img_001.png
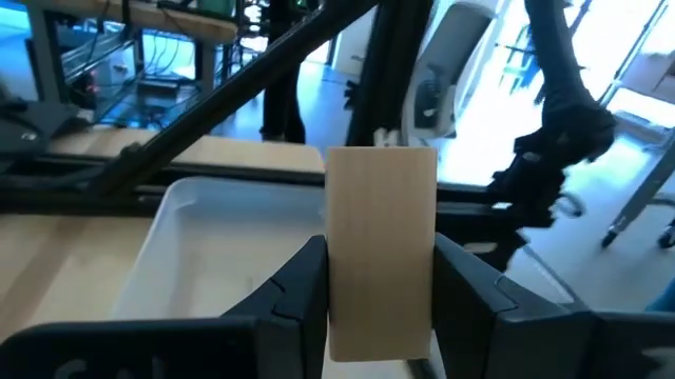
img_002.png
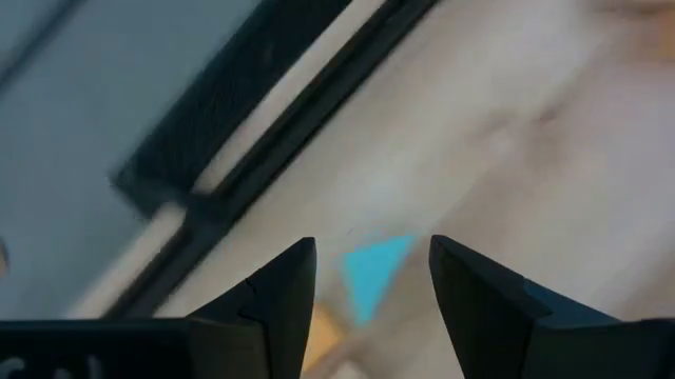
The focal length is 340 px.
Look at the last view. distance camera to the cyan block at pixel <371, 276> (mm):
182
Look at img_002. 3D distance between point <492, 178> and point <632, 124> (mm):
86
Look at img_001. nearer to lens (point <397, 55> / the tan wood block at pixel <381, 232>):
tan wood block at pixel <381, 232>
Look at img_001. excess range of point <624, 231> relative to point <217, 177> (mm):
2053
